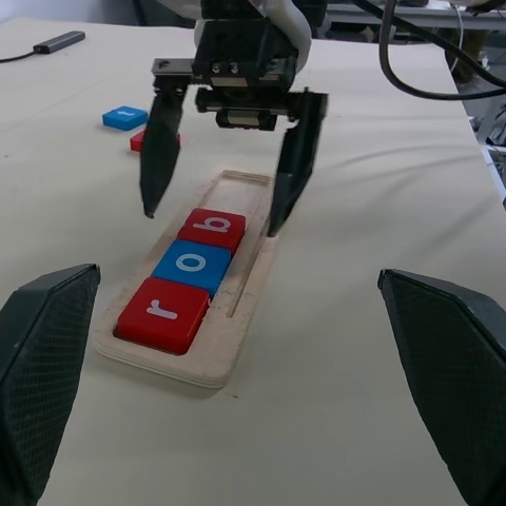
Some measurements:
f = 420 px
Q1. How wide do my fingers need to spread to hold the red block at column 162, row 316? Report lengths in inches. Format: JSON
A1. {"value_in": 1.4}

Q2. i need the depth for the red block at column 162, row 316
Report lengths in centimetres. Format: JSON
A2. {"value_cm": 18.7}

